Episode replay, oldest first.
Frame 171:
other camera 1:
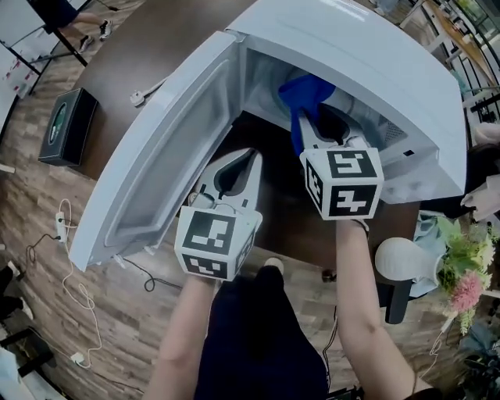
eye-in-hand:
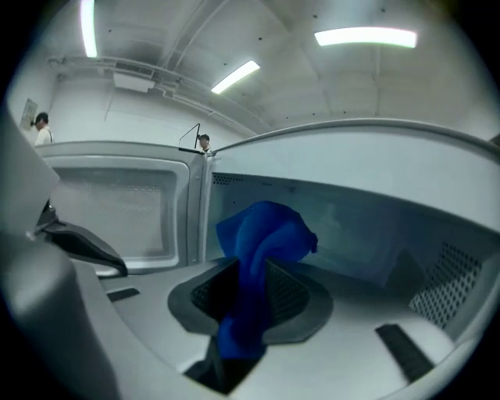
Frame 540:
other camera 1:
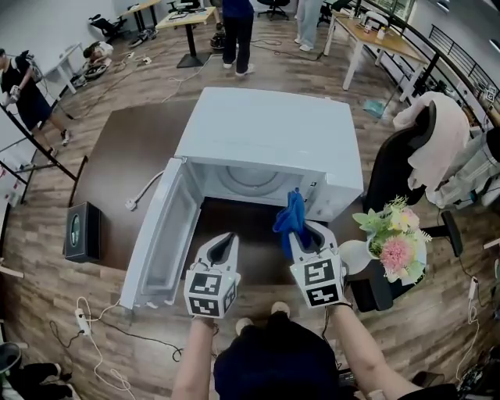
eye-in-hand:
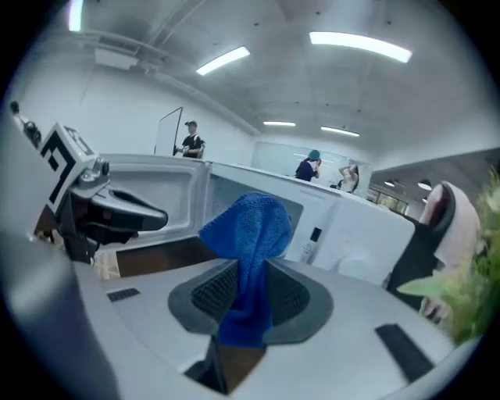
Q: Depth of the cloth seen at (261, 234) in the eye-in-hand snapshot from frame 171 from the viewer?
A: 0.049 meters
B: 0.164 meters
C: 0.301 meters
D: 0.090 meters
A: D
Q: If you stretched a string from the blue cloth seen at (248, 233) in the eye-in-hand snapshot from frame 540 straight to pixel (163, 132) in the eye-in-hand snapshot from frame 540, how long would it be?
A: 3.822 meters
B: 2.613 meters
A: B
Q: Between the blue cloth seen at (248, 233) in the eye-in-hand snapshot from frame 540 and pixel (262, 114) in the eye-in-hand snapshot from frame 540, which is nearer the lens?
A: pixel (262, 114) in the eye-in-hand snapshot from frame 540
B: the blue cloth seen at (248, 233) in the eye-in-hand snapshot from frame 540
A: B
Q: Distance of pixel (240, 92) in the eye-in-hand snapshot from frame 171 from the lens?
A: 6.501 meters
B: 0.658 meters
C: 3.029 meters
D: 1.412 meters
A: C
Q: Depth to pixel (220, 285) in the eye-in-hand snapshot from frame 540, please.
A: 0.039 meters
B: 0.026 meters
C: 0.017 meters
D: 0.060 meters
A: D
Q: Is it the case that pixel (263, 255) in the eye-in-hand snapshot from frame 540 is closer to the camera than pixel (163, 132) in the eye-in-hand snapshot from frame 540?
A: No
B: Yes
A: B
